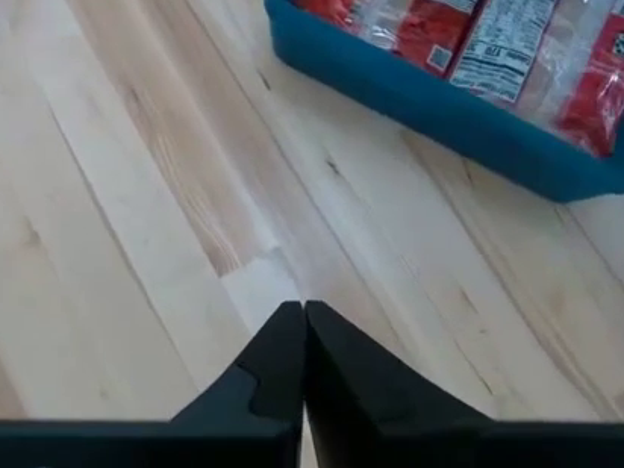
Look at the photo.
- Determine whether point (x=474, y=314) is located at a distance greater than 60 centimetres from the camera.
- nope
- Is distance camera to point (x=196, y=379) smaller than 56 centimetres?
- yep
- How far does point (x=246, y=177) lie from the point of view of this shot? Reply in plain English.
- The depth is 32.4 centimetres.
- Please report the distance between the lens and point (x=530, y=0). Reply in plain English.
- Around 32.8 centimetres.
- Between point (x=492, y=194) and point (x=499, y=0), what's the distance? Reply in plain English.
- Roughly 12.4 centimetres.
